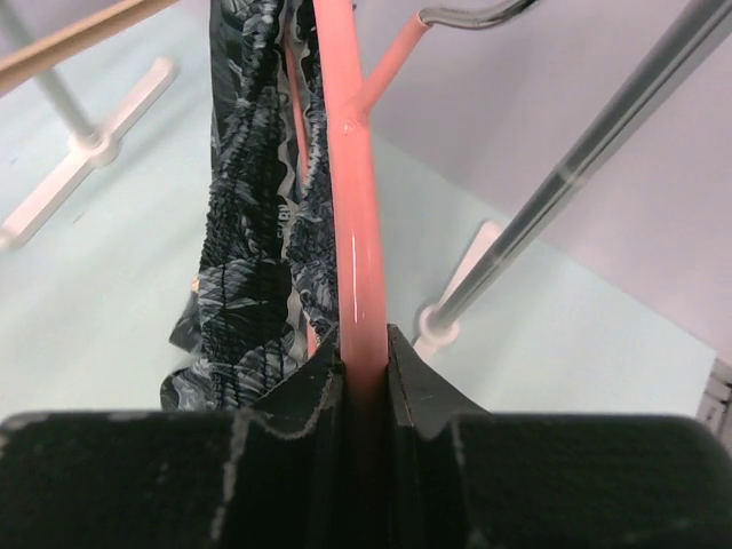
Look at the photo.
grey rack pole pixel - <595, 160>
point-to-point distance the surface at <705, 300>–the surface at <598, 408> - 19.9cm.
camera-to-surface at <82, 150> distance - 63.7cm.
